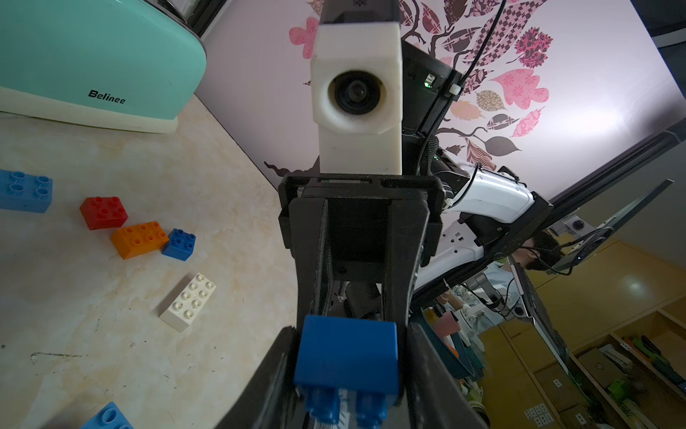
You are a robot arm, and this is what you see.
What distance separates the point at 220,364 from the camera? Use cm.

30.5 cm

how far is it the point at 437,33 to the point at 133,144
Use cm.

75.4 cm

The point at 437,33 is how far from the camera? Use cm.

66.6 cm

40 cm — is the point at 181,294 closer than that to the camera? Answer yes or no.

yes

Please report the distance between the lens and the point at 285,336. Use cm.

8.6 cm

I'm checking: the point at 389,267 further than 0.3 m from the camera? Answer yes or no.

no

